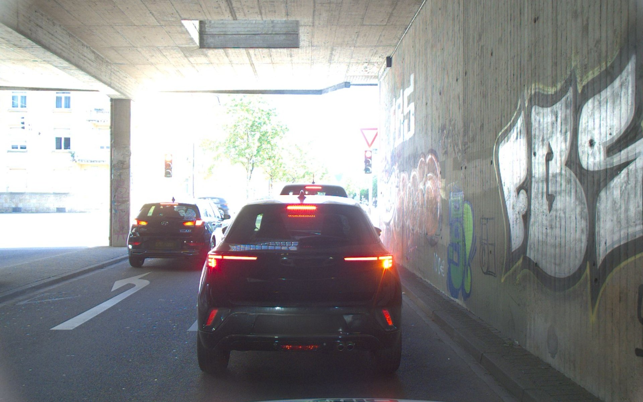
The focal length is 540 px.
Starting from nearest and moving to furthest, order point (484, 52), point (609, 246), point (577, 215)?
point (609, 246), point (577, 215), point (484, 52)

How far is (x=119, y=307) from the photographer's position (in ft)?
24.1

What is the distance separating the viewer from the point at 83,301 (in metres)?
7.84

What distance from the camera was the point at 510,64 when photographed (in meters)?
5.88

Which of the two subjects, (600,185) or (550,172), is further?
(550,172)

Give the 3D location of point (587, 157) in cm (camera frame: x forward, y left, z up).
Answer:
(427, -206, 30)

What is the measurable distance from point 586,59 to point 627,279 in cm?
169

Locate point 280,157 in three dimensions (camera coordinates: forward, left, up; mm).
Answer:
(60143, 5173, 4268)

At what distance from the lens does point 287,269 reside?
4.29m

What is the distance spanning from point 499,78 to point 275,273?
362 cm

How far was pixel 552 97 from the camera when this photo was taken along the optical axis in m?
4.84

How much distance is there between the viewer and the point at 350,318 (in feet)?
14.4

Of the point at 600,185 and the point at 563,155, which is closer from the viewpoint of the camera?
the point at 600,185

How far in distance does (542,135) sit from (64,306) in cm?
643

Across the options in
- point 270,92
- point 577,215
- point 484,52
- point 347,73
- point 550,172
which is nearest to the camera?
point 577,215

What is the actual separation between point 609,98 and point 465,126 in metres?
3.54

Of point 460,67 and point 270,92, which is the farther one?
point 270,92

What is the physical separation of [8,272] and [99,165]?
130 ft

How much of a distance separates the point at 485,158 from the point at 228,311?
3.80 metres

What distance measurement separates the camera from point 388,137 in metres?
14.4

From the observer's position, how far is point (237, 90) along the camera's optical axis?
1744cm

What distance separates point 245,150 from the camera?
54.5 metres

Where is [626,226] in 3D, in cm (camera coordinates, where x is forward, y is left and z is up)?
(376, -208, -19)
